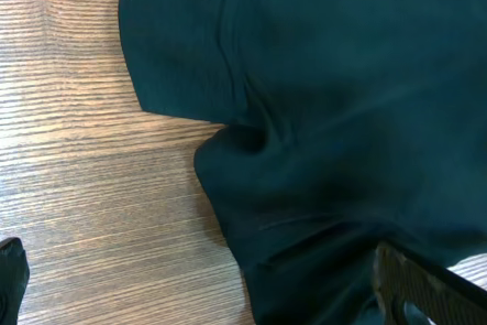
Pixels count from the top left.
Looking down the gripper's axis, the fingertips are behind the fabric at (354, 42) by 6.6 inches.
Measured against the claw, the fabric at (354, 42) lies right.
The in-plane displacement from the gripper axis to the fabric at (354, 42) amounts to 4.0 inches right and 0.8 inches up.
